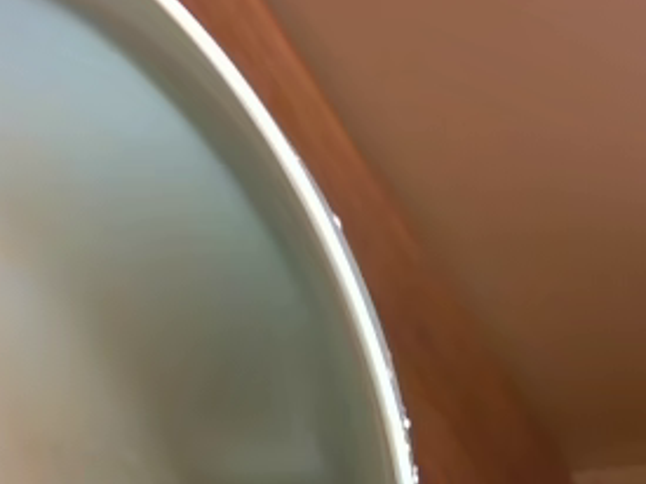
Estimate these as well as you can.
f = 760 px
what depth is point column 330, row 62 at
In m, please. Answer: Maybe 0.604 m.
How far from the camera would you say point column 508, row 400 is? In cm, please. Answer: Approximately 75.7 cm.
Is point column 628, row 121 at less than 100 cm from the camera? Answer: Yep.
